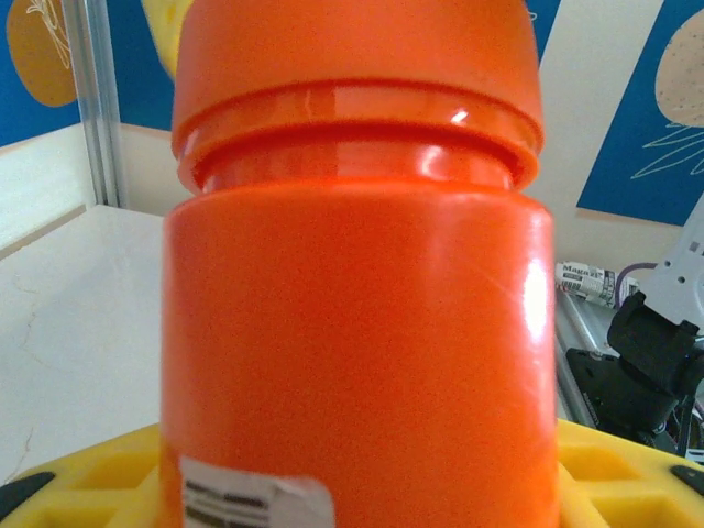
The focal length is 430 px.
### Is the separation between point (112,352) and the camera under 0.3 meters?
no

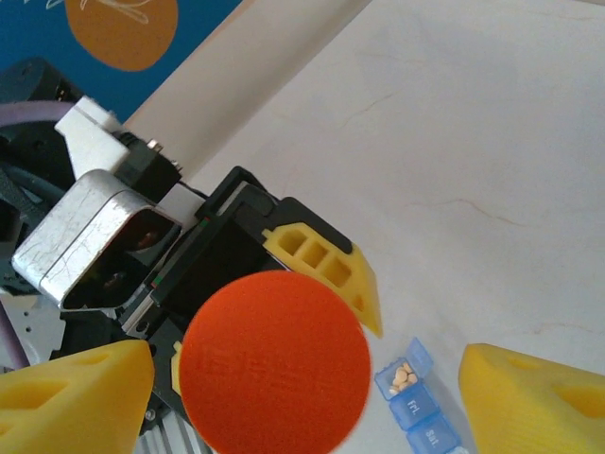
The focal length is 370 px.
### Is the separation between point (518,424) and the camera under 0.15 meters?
yes

